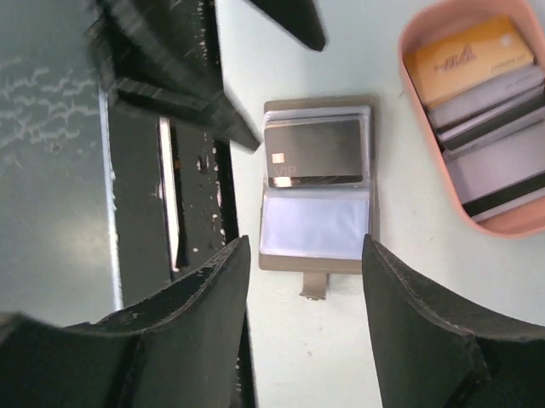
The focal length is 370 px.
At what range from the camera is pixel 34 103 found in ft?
1.439

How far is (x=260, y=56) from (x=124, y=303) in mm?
282

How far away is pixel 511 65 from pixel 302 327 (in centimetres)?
27.3

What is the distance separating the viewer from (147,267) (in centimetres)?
37.9

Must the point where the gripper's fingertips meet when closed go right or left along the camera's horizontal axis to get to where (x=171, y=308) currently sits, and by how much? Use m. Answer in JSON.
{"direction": "left", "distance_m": 0.035}

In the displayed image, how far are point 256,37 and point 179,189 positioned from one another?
0.554ft

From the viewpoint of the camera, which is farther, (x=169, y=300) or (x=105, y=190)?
(x=105, y=190)

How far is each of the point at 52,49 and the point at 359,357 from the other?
46.2cm

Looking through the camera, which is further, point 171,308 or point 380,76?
point 380,76

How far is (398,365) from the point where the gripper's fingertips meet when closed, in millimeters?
69

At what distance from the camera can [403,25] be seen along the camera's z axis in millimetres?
316

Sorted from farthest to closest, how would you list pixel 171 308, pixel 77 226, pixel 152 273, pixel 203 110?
pixel 77 226, pixel 152 273, pixel 203 110, pixel 171 308

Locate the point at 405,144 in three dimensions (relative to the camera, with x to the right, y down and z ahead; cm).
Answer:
(11.6, -5.2, 31.0)

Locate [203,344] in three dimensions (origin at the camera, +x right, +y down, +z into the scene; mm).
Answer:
(-15, 31, 82)

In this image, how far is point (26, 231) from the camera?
1.417 ft

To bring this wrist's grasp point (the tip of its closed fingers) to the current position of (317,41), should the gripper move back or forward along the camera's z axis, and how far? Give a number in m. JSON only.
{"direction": "forward", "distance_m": 0.093}

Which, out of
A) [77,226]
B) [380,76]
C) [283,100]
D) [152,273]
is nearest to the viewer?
[380,76]

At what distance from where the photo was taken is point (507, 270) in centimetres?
27.9

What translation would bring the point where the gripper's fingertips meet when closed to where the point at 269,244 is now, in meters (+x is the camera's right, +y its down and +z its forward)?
(-0.015, 0.020, 0.184)

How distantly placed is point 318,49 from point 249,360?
10.89 inches

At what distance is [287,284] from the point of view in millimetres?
338

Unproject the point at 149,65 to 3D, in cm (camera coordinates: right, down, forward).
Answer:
(-5.8, -6.7, 18.2)

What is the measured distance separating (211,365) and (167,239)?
0.300 metres

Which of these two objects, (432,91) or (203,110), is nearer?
(203,110)

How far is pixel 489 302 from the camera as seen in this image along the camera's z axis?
0.925ft

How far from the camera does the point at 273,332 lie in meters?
0.339

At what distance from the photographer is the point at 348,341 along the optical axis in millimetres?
317
